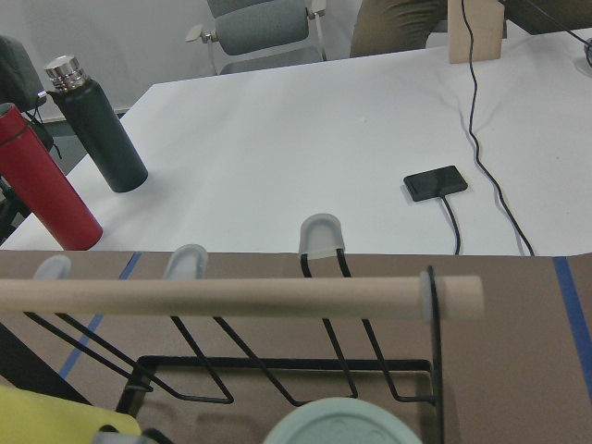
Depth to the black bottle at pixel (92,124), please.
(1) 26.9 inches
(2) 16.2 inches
(1) 26.9 inches
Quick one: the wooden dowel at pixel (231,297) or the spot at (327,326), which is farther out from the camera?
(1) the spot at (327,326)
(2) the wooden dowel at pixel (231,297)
(1) the spot at (327,326)
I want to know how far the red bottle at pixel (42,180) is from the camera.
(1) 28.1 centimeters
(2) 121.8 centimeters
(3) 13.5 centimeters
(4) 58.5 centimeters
(4) 58.5 centimeters
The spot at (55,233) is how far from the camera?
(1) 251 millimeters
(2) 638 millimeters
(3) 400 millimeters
(2) 638 millimeters
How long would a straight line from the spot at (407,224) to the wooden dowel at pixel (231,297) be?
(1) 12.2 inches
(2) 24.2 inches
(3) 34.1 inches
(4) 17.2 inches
(4) 17.2 inches
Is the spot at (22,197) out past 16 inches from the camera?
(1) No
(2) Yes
(2) Yes
